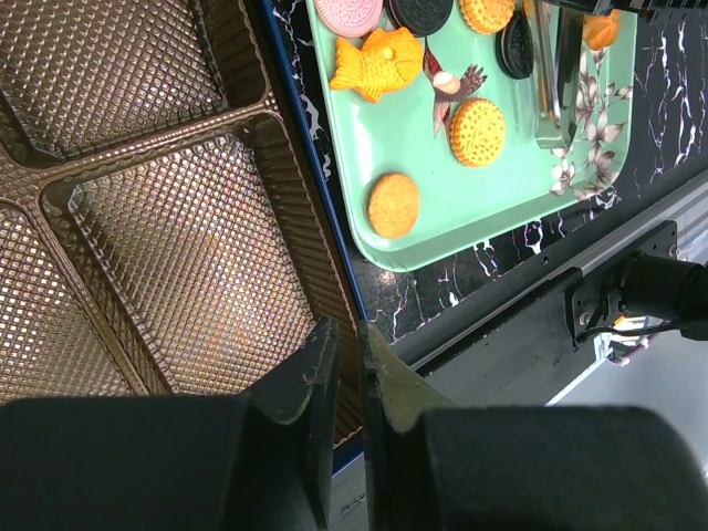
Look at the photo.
Operator: Quick one: is the black cookie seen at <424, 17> right or left of the gripper in the frame?
Robot: Right.
Operator: Moving left or right — which one takes the gripper away from the mint-green tray seen at <470, 205>?
Robot: Left.
Operator: Toward the black cookie, does the mint-green tray seen at <470, 205> need to move up or down in the image?
Robot: Up.
